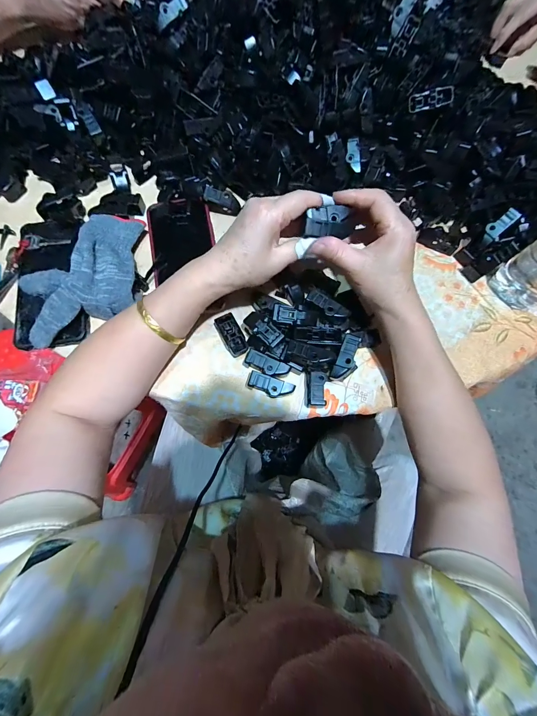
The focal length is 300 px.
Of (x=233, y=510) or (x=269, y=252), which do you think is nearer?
(x=269, y=252)

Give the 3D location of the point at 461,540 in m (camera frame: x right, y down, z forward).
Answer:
(0.176, 0.166, 0.278)

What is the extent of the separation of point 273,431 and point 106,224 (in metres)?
0.700

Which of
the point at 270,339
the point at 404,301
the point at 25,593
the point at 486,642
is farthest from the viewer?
the point at 270,339

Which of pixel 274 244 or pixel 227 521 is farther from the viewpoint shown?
pixel 227 521

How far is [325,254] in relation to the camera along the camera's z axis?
273 millimetres

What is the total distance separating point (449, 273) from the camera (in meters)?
0.390

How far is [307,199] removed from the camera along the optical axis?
0.266 metres

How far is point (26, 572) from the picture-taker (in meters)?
0.172

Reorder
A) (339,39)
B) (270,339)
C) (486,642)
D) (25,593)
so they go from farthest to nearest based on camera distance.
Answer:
1. (339,39)
2. (270,339)
3. (486,642)
4. (25,593)

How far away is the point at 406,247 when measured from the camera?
0.262 meters

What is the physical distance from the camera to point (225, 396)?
333 mm

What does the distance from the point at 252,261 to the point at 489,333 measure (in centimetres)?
30.2

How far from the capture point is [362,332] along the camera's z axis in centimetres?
33.8

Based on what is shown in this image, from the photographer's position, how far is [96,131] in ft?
1.269

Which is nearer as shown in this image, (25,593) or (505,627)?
(25,593)

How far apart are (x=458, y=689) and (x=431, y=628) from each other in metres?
0.032

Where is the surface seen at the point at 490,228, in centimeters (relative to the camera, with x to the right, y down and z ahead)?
(26.5, -15.4, 36.3)

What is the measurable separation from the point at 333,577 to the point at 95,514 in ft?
0.744

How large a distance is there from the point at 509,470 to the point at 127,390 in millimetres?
1390

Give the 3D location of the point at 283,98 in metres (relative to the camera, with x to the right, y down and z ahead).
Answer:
(0.019, -0.314, 0.368)

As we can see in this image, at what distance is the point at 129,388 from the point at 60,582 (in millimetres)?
152

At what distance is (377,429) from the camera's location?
571 mm
